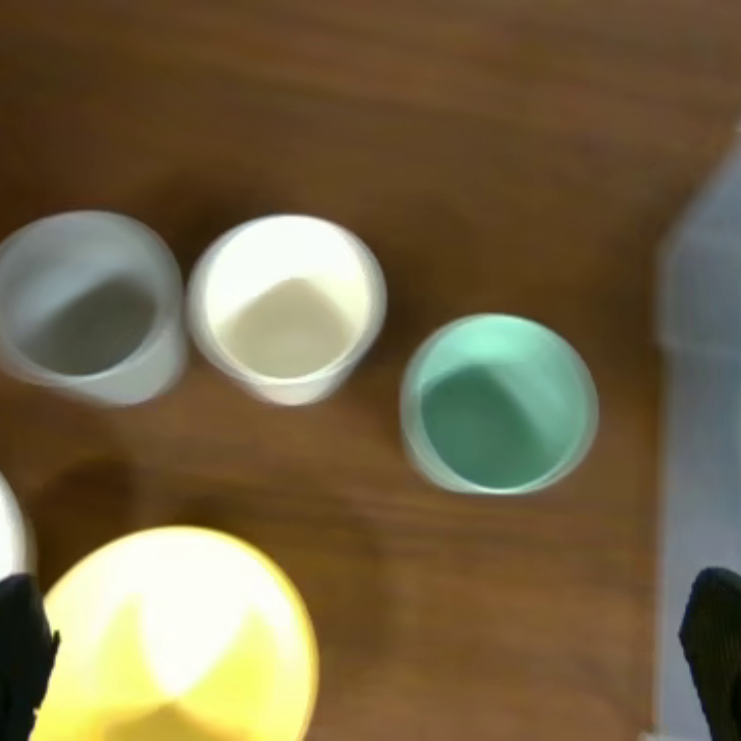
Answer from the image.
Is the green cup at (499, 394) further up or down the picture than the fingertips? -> up
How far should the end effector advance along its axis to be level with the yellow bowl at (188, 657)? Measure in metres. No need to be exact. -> 0.15 metres
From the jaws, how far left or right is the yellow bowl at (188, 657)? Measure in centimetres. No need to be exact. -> 9 centimetres left
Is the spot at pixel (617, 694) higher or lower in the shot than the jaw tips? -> lower
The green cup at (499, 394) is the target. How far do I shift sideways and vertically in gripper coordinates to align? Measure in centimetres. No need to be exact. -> 7 centimetres right, 9 centimetres down
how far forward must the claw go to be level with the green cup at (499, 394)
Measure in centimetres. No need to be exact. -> 24 centimetres
